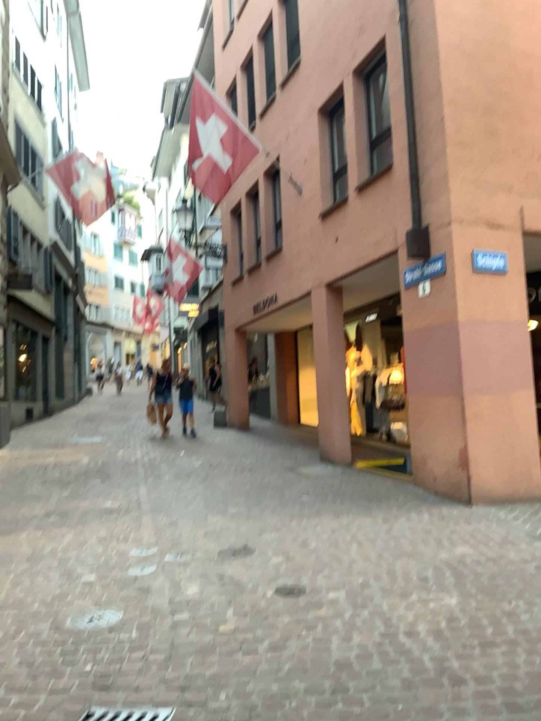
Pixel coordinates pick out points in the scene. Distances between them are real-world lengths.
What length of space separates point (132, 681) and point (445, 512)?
2908 millimetres

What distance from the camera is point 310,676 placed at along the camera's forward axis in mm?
2646

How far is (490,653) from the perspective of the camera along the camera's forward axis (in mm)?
2816

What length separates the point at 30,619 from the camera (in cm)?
338

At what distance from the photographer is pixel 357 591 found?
3.67m

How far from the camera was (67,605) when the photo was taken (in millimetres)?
3635

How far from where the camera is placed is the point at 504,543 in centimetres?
406

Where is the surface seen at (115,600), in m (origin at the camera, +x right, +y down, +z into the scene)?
(-0.96, 1.54, 3.76)

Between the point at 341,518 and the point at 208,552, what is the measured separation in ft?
3.65

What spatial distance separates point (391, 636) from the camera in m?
3.02

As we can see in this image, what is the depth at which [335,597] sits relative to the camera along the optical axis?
3.61 m

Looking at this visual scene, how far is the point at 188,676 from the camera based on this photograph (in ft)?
8.83

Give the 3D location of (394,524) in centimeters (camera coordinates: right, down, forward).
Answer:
(96, 131, 461)

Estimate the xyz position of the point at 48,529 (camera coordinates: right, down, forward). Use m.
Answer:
(-1.79, 1.43, 4.88)
